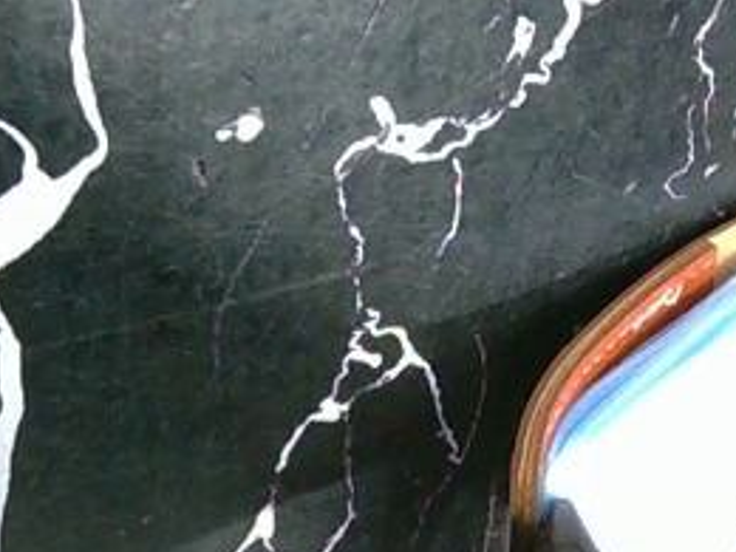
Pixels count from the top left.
> closest to cam between the spot at x=219, y=83 and the spot at x=646, y=496?
spot at x=219, y=83
> closest to cam between the spot at x=222, y=52 and the spot at x=723, y=1?
spot at x=222, y=52
> closest to cam between the spot at x=692, y=267 and the spot at x=114, y=400?
spot at x=114, y=400
> The spot at x=646, y=496 is how far from the spot at x=222, y=52, in cm? Digits only.
10.3
> From where this photo was taken, how far away is the spot at x=315, y=462, in cm? Digits only.
14.4
> What's the straight distance from the spot at x=114, y=400 over to the spot at x=219, y=83, in cm? Digits only.
3.6
